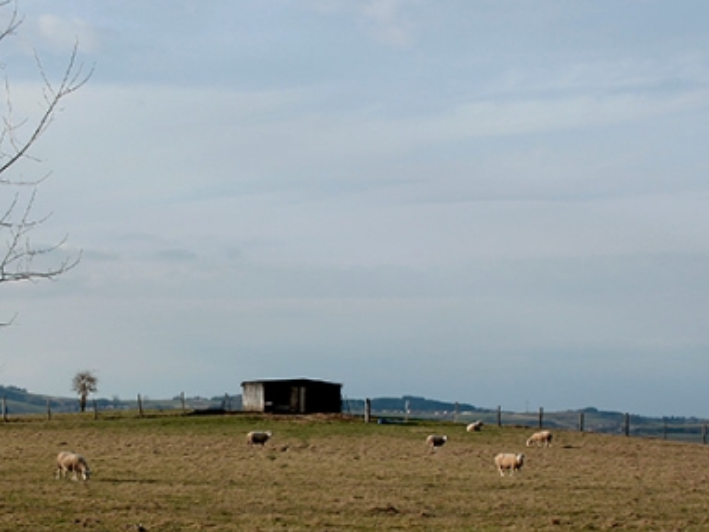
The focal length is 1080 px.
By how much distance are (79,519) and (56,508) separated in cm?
221

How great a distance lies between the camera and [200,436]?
53385mm

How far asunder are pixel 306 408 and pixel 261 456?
30733mm

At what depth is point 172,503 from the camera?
82.5 ft

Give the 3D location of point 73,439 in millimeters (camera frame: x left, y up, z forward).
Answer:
(13064, -8109, 49112)

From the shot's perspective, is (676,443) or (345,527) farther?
(676,443)

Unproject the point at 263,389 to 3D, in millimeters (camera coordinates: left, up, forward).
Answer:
(6268, -8498, 73424)

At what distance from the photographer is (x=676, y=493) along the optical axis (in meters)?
32.1

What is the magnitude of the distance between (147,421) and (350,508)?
40.2 meters

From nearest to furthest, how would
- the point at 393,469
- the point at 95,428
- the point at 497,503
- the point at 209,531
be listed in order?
the point at 209,531 → the point at 497,503 → the point at 393,469 → the point at 95,428

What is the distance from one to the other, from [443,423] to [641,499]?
45.6 metres

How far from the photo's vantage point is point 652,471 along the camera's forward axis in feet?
134

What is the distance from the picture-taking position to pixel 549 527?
74.7 feet

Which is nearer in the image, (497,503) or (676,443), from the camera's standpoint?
(497,503)

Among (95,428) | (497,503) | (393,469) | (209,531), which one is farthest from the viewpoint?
(95,428)

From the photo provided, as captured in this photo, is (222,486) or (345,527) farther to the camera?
(222,486)

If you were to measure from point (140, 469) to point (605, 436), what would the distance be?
40079mm

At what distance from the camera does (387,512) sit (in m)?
24.2

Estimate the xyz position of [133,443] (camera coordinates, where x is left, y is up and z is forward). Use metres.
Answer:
(9.85, -7.92, 47.19)

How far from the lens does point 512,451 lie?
49.7m

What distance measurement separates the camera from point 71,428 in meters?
57.4

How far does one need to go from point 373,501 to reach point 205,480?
6.78 m

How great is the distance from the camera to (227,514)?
2313cm
